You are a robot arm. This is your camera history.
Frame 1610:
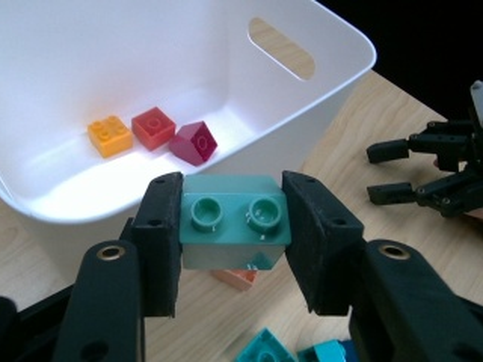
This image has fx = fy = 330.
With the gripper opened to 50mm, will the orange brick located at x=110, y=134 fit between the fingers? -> yes
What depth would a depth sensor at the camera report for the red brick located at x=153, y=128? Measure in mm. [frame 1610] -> around 322mm
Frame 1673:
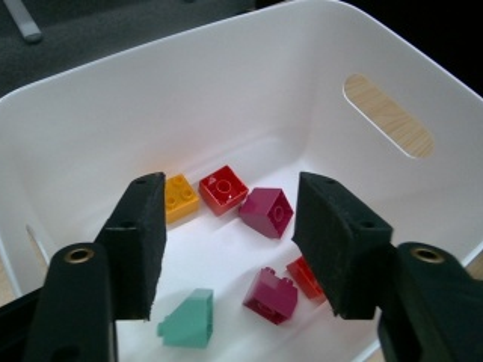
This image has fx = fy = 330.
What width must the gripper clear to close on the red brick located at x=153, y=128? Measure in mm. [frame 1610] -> around 39mm
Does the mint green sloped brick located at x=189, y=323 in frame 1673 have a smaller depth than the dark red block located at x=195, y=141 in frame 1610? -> yes
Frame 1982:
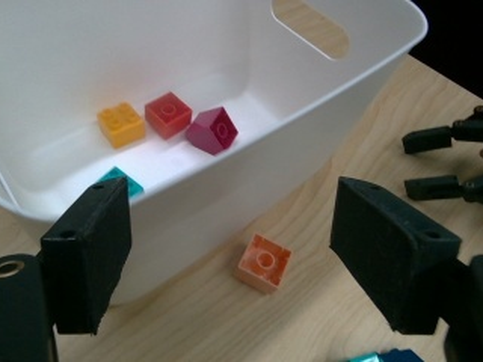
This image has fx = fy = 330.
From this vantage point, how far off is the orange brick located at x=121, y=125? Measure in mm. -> around 283mm
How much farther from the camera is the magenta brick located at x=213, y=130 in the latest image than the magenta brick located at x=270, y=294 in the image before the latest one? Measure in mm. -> 49mm
